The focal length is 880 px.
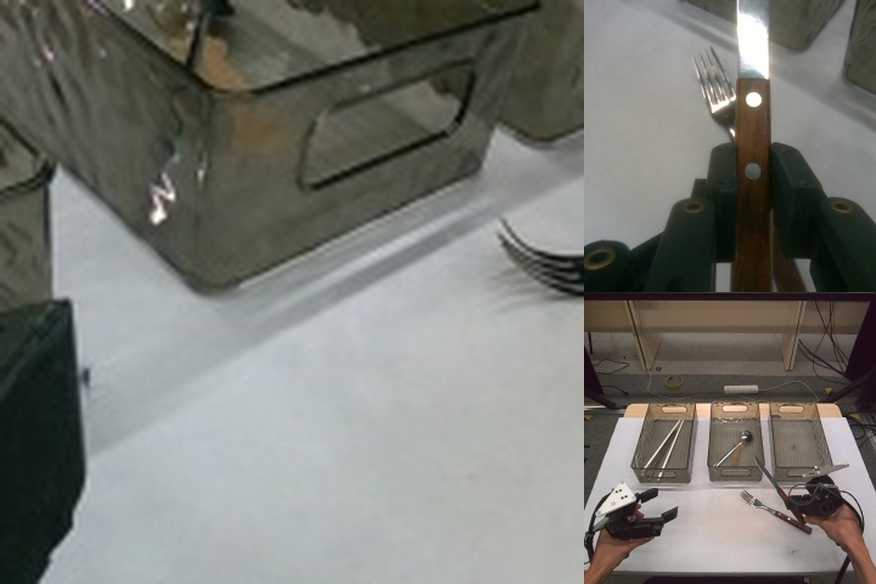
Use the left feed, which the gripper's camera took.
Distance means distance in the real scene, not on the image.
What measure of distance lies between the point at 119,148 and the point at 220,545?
0.139 metres

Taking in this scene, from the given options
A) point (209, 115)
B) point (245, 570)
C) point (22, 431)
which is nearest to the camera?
point (22, 431)

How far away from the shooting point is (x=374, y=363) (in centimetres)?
28.3

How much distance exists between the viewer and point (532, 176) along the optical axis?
14.85 inches

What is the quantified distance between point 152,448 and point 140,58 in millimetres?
116

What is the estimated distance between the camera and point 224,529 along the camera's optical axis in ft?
0.757

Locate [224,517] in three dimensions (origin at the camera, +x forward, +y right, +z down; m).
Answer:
(0.233, -0.017, 0.059)

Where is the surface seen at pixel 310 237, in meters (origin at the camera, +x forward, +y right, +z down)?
(0.311, 0.007, -0.019)

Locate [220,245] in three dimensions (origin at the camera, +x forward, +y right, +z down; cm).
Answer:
(28.1, -2.2, -1.5)

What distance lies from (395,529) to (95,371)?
10.0cm

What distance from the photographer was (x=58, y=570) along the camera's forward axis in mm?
216

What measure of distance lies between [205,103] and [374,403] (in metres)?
0.102

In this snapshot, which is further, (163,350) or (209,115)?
(163,350)

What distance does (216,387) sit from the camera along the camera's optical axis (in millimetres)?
267

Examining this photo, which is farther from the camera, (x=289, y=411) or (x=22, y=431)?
(x=289, y=411)

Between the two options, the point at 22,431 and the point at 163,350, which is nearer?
the point at 22,431

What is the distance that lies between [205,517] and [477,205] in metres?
0.184

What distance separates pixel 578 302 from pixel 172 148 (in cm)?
15.6

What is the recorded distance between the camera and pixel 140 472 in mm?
240

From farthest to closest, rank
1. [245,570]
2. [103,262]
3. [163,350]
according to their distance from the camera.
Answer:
[103,262] > [163,350] > [245,570]

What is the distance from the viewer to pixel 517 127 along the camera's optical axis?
0.395m

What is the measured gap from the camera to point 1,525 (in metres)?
0.078

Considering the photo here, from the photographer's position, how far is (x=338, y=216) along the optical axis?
0.314 metres
